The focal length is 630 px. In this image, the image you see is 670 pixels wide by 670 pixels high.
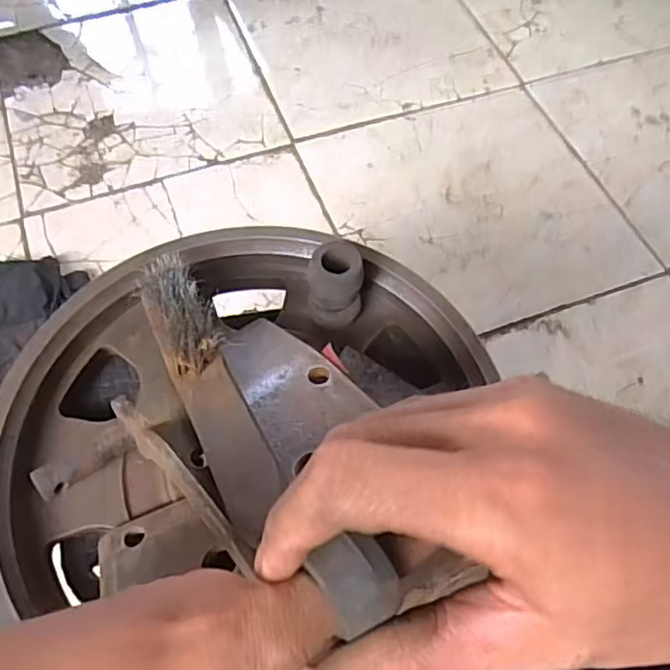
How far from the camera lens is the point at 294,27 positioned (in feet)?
3.521

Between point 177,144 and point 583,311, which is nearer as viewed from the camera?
point 583,311

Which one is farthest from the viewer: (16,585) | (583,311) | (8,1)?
(8,1)

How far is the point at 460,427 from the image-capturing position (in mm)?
156

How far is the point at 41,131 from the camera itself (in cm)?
95.7

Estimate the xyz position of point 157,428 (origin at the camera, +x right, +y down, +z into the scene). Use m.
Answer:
(-0.098, 0.052, 0.349)

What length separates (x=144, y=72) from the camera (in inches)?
40.16

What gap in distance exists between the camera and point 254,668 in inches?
5.72

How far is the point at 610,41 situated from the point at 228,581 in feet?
3.900

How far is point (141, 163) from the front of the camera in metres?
0.933

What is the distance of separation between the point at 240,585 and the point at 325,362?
20.8 cm

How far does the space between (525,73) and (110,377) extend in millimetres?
886

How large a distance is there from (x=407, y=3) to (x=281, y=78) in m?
0.286

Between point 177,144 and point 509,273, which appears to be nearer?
point 509,273

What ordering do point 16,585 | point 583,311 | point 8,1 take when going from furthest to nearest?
point 8,1 > point 583,311 > point 16,585

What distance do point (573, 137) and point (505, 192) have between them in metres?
0.163

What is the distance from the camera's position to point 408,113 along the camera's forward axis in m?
0.991

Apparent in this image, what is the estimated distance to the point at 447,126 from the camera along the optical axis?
979 mm

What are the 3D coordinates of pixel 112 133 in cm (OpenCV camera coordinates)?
(-33.6, -30.5, 95.9)

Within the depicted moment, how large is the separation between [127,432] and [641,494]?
11.47 inches

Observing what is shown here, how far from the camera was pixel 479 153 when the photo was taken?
37.64 inches

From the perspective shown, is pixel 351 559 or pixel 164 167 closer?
pixel 351 559

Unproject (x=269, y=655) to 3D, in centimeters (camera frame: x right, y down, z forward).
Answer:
(-1.5, 7.5, 14.7)
